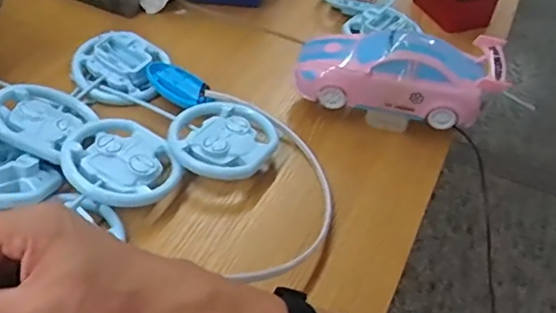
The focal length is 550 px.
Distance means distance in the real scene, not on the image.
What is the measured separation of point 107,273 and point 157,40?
505mm

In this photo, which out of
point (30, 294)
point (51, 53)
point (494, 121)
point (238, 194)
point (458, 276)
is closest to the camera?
point (30, 294)

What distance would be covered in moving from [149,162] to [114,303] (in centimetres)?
23.2

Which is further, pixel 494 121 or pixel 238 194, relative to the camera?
pixel 494 121

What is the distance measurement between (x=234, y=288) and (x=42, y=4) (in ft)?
1.756

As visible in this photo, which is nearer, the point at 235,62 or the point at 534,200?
the point at 235,62

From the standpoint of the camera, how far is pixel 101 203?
47.3 cm

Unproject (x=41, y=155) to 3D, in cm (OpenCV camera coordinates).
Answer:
(-20.8, -0.1, 48.2)

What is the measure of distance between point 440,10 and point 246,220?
40.8 cm

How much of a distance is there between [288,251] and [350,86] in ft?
0.594

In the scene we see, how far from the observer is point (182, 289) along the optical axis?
298mm

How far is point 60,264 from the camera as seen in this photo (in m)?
0.271

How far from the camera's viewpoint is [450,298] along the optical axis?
131.6 cm

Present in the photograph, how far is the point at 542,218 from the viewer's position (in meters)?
1.439

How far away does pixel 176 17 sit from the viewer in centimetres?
71.9

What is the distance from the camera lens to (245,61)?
73.2cm

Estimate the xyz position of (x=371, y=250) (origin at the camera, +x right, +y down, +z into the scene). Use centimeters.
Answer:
(8.1, 8.2, 47.5)

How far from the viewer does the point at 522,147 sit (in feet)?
5.141

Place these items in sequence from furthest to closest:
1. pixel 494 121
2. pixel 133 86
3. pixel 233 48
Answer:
pixel 494 121 → pixel 233 48 → pixel 133 86

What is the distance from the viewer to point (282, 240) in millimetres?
481

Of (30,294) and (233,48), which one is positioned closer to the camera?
(30,294)

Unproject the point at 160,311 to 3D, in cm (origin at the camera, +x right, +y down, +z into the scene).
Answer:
(-6.2, 8.1, 28.8)

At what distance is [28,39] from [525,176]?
1473mm
